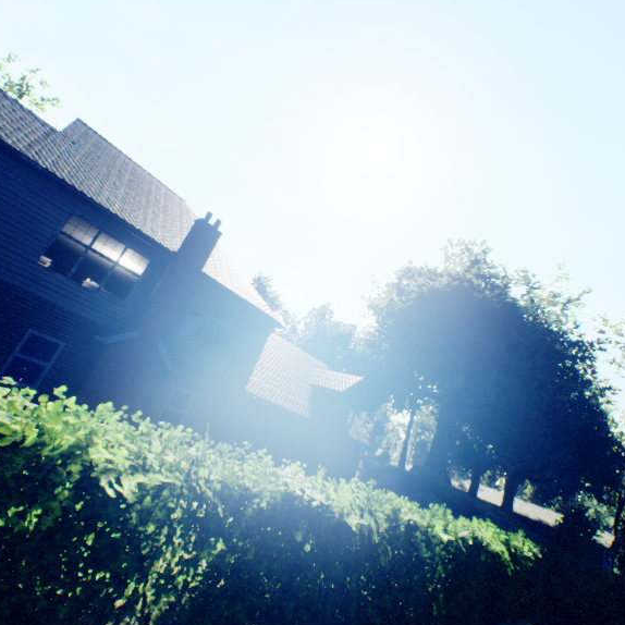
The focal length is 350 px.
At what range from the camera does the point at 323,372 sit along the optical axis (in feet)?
75.4

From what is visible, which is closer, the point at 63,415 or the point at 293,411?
the point at 63,415

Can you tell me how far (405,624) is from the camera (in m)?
7.07

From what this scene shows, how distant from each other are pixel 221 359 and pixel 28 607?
12188 mm

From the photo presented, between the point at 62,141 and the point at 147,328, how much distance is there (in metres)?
7.57

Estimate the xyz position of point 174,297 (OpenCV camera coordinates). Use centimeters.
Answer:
(-510, -56, 1299)

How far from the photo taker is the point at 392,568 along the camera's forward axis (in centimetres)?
702

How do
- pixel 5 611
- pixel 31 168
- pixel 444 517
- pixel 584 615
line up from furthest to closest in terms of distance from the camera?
pixel 584 615 → pixel 31 168 → pixel 444 517 → pixel 5 611

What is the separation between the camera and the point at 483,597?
10212mm

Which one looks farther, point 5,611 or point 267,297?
point 267,297

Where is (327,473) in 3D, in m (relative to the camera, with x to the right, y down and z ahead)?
(0.86, 9.19, 20.31)

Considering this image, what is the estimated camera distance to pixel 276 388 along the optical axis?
18.0 metres

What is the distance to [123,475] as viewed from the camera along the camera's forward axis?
329 cm

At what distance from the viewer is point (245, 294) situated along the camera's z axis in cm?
1589

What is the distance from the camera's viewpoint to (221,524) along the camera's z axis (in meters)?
4.41

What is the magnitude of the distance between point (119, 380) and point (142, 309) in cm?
257

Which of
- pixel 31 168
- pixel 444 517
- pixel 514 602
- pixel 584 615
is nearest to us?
pixel 444 517

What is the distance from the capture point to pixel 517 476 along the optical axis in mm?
52422

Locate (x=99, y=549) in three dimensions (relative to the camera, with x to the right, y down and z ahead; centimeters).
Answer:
(-204, 227, 345)

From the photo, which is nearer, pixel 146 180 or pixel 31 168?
pixel 31 168

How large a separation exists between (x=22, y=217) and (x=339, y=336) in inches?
2353

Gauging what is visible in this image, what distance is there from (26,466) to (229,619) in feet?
10.2

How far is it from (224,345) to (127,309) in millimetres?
12434
